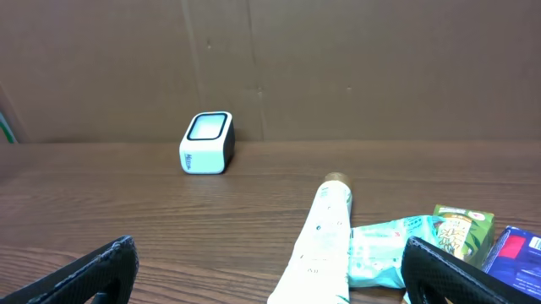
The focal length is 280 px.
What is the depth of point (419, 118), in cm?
56.1
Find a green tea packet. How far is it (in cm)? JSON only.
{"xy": [467, 228], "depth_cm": 26.4}
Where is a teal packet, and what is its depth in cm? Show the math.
Pixel: (378, 240)
Edge pixels: (394, 287), (396, 219)
Apparent size = √((396 - 394)² + (287 - 219)²) = 68 px
True size ≈ 7.2 cm
Distance from the camera = focal length · true size / apparent size = 280 · 7.2 / 68 = 29.6 cm
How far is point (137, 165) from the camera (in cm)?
60.4
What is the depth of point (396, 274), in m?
0.258
